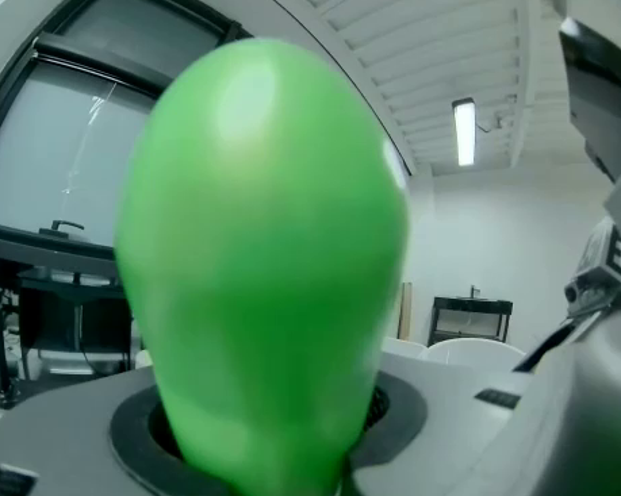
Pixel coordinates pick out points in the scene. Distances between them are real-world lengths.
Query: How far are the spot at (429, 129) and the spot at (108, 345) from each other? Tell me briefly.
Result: Estimated: 3.56m.
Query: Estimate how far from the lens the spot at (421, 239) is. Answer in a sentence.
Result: The camera is 3.01m from the spot at (421, 239).
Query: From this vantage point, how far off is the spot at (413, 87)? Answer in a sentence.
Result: The camera is 1.71m from the spot at (413, 87).
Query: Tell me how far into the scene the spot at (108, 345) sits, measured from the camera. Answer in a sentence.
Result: It's roughly 0.58m from the lens.
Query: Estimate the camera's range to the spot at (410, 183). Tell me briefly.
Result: Roughly 3.18m.
